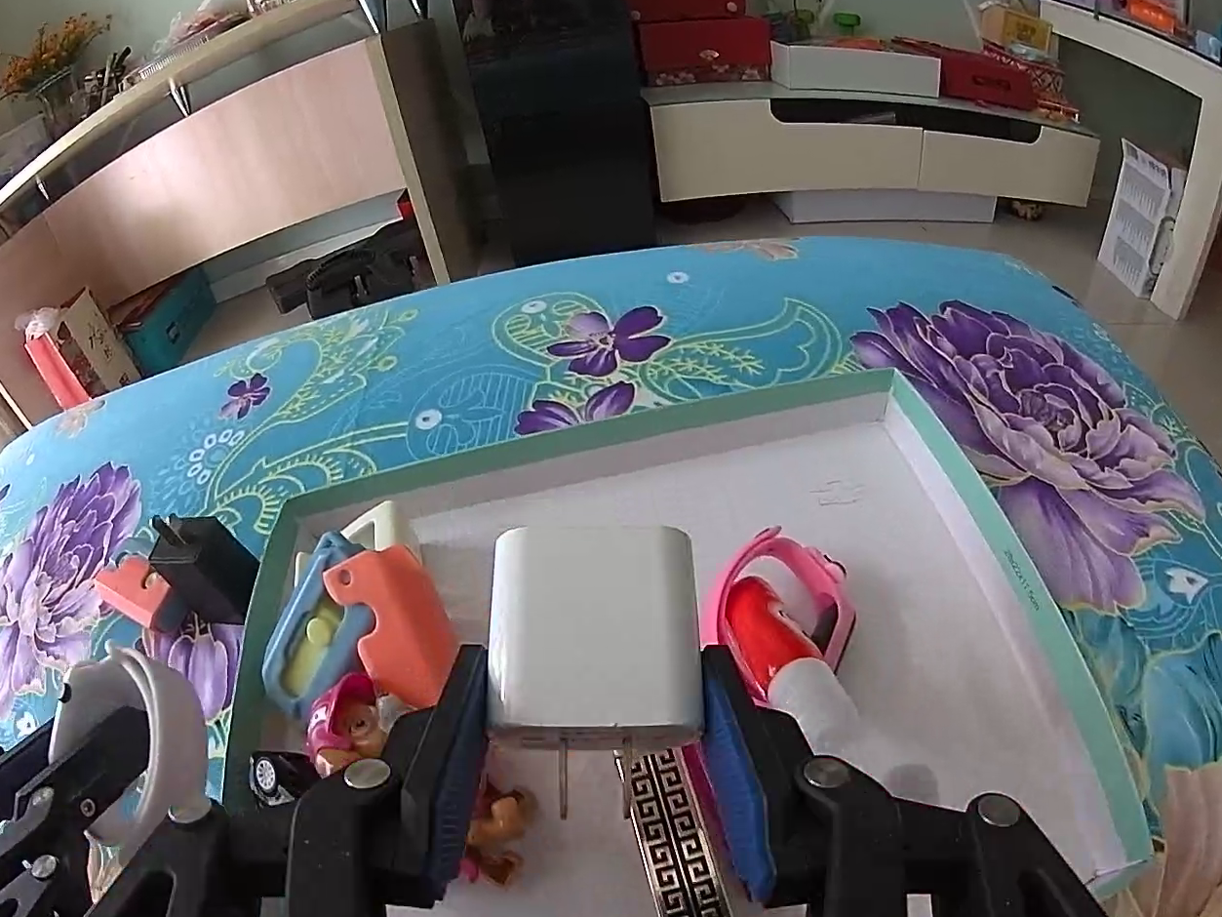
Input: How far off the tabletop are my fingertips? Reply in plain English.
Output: The tips are 0.072 m up.
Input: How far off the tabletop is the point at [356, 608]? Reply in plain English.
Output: Its height is 0.040 m.
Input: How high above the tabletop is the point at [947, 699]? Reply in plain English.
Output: It's 0.000 m up.
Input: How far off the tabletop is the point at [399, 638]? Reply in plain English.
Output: Its height is 0.037 m.
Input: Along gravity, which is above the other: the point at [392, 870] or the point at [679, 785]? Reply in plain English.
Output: It's the point at [392, 870].
